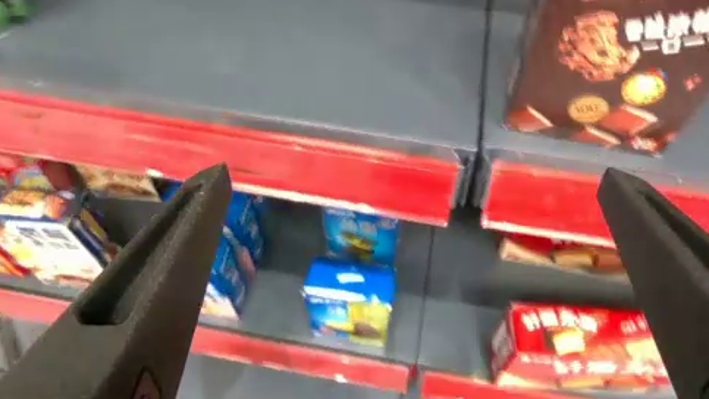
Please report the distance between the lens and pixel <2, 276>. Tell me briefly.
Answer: From the lens, pixel <2, 276> is about 66.9 cm away.
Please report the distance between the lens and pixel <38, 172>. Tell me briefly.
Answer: From the lens, pixel <38, 172> is about 64.6 cm away.
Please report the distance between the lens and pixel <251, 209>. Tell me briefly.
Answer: From the lens, pixel <251, 209> is about 60.1 cm away.
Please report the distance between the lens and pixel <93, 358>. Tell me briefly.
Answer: From the lens, pixel <93, 358> is about 7.2 cm away.
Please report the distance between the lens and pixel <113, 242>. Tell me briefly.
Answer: From the lens, pixel <113, 242> is about 67.6 cm away.
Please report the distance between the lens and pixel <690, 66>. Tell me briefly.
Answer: From the lens, pixel <690, 66> is about 21.3 cm away.
